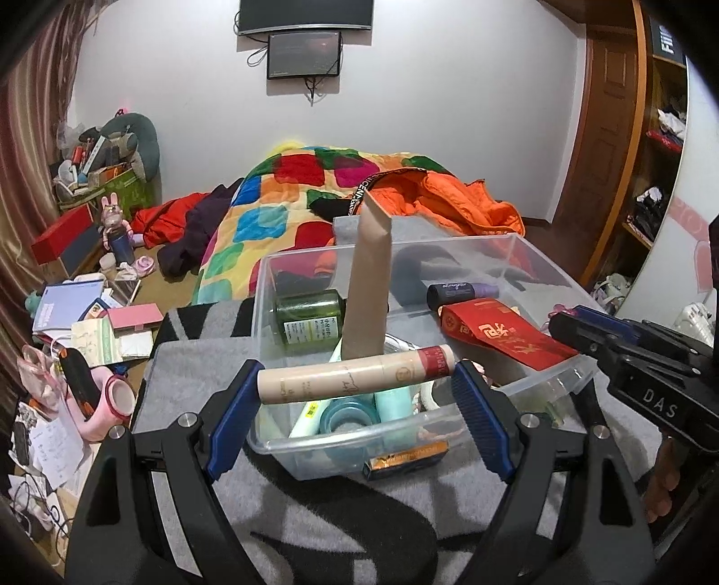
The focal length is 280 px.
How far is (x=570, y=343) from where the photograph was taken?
0.132 meters

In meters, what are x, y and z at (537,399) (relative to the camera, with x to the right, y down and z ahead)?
(0.118, 0.072, 0.146)

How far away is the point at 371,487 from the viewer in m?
0.138

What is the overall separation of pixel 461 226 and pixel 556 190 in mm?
2208

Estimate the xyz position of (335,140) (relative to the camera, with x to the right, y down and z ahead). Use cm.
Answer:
(-14.8, -90.7, 148.9)

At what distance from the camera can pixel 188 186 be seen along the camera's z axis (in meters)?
1.463

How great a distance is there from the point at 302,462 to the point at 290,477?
3.7 centimetres

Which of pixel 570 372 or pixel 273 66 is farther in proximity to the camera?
pixel 273 66

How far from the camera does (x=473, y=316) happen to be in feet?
0.697

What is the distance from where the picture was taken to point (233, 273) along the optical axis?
47.9 centimetres

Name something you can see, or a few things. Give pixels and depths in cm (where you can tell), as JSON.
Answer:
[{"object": "clear plastic bin", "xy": [530, 243]}, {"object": "orange packet", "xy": [405, 459], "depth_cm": 13.0}]

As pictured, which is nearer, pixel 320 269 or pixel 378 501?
pixel 378 501

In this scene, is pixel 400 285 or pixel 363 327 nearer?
pixel 363 327

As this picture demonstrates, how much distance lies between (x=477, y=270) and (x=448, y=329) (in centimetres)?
7.9

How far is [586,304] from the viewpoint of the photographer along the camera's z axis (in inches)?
6.86

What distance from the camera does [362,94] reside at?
4.329 ft

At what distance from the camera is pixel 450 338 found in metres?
0.239

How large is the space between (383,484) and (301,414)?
0.234 feet
